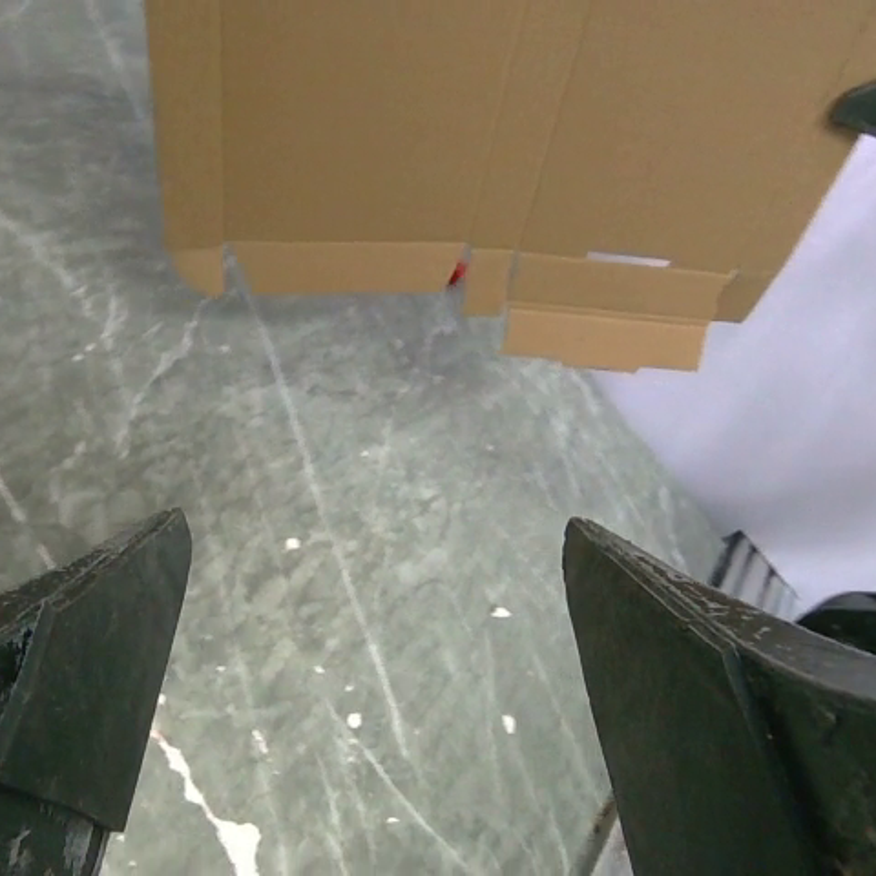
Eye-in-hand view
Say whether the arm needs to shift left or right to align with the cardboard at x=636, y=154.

right

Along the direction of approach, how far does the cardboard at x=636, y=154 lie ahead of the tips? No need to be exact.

10in

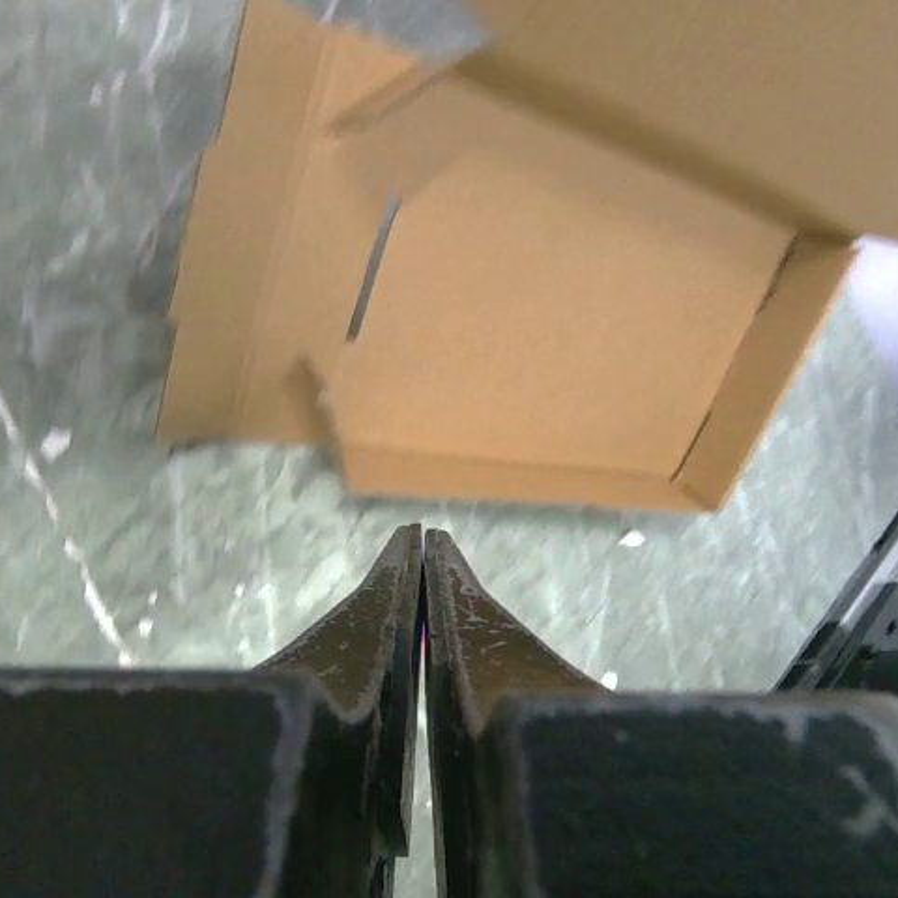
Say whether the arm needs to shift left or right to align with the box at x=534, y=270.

right

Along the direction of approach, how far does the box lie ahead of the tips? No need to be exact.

6in

